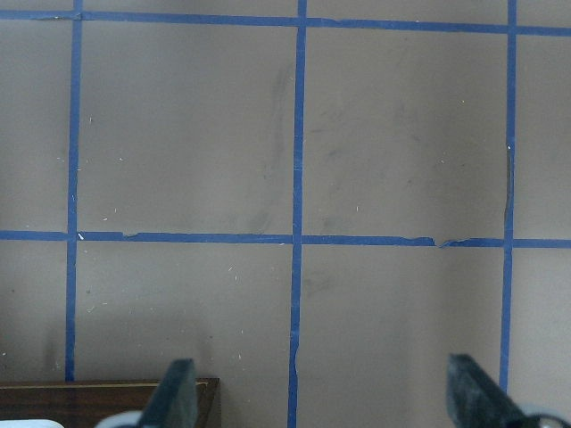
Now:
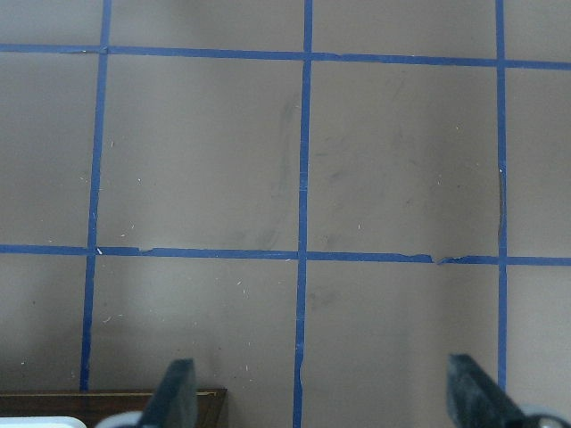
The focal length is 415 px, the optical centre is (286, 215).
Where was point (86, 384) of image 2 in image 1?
[72, 375]
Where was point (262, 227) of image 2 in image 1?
[254, 210]
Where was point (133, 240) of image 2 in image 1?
[116, 224]
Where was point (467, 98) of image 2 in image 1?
[474, 68]
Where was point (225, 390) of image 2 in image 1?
[217, 379]
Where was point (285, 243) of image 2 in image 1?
[278, 227]
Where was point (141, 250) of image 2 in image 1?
[125, 234]
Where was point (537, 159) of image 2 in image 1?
[548, 135]
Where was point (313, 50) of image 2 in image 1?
[308, 15]
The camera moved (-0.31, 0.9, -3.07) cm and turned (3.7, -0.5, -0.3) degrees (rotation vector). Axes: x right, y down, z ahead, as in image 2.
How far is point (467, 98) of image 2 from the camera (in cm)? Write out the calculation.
Same point in image 1: (474, 68)
Lens distortion: small
Without the rotation = (474, 68) rotated by (-3.7, 0.5, 0.3) degrees = (475, 98)
Parallax in x = 475 - 467 = 8 px, too small to triangulate
Estimated depth: about 49.8 cm
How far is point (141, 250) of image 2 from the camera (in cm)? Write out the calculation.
Same point in image 1: (125, 234)
Lens distortion: small
Without the rotation = (125, 234) rotated by (-3.7, 0.5, 0.3) degrees = (128, 260)
Parallax in x = 128 - 141 = -13 px
Pixels from centre = 128 - 286 = -158 px
Depth = (focal length * move right - pixels from centre * move ahead) / parallax = (415 * (-0.31) - (-158) * (-3.07)) / (-13) = (-128.65 - 485.06) / (-13) = -613.71 / (-13) = 47.2 cm
